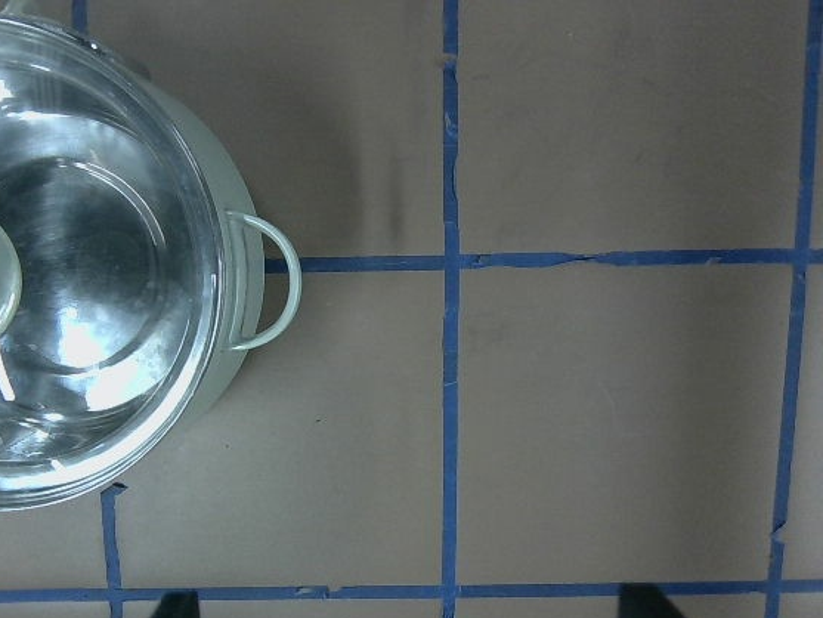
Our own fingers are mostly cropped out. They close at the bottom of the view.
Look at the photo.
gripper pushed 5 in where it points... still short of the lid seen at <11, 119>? Yes
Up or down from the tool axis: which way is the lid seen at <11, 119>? Up
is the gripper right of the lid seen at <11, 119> Yes
